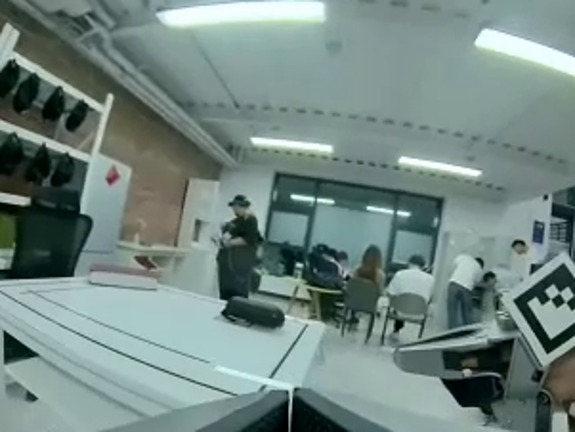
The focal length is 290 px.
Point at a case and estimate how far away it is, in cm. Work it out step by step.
Position in the image: (255, 312)
Endpoints: (225, 306), (283, 320)
Size in the image = √((283 − 225)² + (320 − 306)²) = 60 px
Physical size ≈ 15.9 cm
Distance = focal length × physical size / size in the image = 290 × 15.9 / 60 = 76.8 cm
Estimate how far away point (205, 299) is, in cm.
94.7
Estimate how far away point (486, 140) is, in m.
3.451
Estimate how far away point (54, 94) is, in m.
1.491
